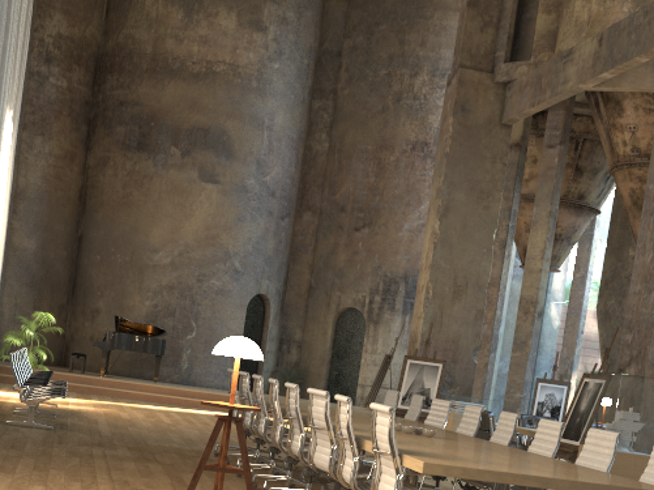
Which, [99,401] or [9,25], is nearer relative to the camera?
[9,25]

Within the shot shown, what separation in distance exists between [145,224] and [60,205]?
2027mm

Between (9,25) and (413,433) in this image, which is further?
(9,25)

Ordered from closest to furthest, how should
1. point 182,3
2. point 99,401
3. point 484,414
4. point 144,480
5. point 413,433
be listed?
point 413,433, point 144,480, point 484,414, point 99,401, point 182,3

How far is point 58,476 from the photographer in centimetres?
921

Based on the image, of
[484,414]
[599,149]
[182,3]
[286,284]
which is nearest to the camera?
[484,414]

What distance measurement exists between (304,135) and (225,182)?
2907 millimetres

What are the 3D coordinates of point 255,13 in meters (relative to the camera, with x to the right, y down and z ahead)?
(-1.58, -4.95, 26.32)

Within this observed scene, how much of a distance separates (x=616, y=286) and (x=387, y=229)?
23.7 feet

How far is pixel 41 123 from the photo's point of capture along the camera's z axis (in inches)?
1004

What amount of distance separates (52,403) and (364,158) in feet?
37.6

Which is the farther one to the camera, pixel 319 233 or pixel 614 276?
pixel 319 233

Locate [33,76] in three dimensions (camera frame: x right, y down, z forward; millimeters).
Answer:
(-6286, -3534, 25387)

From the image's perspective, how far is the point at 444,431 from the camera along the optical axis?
1019 cm

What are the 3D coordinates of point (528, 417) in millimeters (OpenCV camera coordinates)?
(3053, 2596, 17308)

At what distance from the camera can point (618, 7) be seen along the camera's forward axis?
57.3 feet

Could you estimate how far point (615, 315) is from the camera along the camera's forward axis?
816 inches

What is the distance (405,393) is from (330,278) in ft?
31.1

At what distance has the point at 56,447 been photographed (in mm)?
11468

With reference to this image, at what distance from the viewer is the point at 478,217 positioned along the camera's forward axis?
20188 millimetres

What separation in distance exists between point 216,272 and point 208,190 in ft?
5.87

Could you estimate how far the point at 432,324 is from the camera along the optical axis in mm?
18488

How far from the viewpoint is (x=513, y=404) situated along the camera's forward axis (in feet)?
63.2
